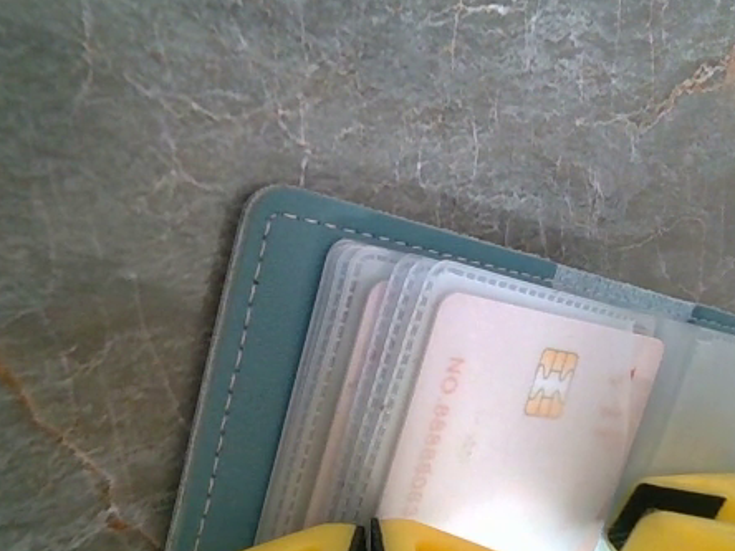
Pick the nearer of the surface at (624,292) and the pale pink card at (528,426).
the pale pink card at (528,426)

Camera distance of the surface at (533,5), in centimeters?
10.6 centimeters

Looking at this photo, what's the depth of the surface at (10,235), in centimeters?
7.1 centimeters

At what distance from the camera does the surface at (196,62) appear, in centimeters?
7.9 centimeters

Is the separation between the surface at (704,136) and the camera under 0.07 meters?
no

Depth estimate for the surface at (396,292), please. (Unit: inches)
3.5 inches

